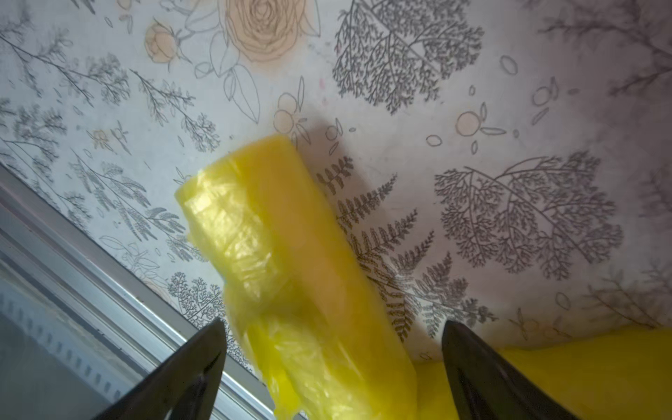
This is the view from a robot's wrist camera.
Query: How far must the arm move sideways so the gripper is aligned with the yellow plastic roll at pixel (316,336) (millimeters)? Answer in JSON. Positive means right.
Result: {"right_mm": -6}
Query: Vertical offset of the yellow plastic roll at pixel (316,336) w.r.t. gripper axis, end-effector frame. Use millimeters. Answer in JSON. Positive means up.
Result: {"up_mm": 8}
